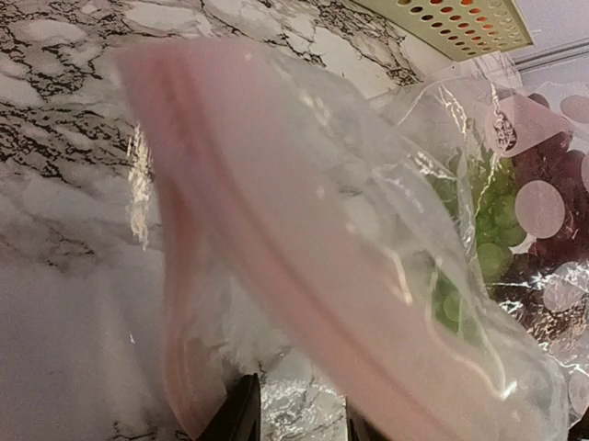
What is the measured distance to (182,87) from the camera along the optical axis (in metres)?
0.090

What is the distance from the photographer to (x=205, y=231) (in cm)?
9.3

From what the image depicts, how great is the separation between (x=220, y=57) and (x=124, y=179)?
0.186 ft

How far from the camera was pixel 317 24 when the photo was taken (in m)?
0.132

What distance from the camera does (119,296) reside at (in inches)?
2.96

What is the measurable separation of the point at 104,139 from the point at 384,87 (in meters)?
0.145

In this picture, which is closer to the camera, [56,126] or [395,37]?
[56,126]

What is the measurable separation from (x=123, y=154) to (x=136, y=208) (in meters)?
0.016

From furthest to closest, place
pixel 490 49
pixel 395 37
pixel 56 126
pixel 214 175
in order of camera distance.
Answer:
1. pixel 490 49
2. pixel 395 37
3. pixel 214 175
4. pixel 56 126

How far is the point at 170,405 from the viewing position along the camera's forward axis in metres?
0.079

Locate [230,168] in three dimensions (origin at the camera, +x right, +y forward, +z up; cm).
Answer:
(-2.3, 10.1, 1.9)

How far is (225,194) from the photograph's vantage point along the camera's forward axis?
9.9 centimetres

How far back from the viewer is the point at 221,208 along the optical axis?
98mm

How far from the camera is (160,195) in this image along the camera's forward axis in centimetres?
8.5

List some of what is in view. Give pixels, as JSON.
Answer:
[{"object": "pink zip strip", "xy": [276, 276]}]

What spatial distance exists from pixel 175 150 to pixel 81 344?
0.064 metres

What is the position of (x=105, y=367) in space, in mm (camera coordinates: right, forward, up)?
(-55, 70, -39)

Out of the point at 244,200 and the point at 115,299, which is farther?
the point at 244,200
